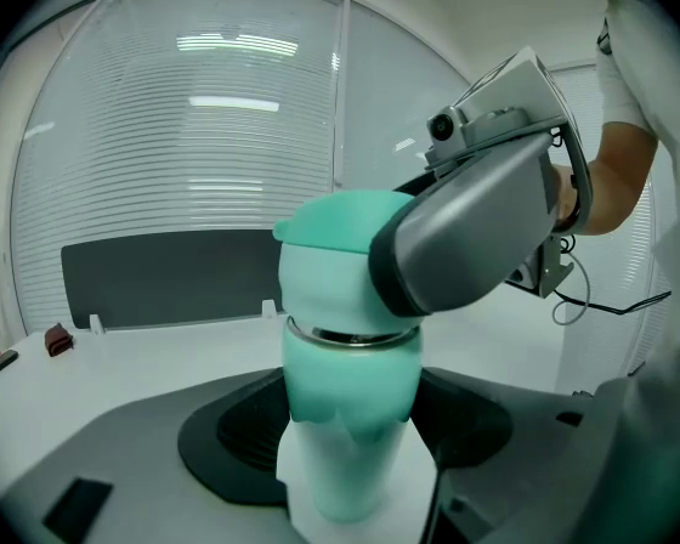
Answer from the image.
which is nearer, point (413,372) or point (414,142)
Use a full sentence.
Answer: Between point (413,372) and point (414,142), the lens is nearest to point (413,372).
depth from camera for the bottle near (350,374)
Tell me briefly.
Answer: The bottle near (350,374) sits 5.3 centimeters from the camera.
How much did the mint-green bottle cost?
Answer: I can't tell its price from the photo.
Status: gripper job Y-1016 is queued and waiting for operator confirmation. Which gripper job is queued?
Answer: The queued gripper job is Y-1016.
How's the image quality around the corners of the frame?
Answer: Dark vignetting with fisheye distortion.
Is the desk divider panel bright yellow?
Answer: No, the divider panel is dark grey.
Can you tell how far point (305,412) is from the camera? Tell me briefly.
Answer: The scene depth at point (305,412) is 6.5 centimeters.
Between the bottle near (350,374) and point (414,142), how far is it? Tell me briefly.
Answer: From point (414,142) to the bottle near (350,374) it is 85.5 centimeters.
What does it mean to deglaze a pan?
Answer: Loosening browned bits with hot liquid.
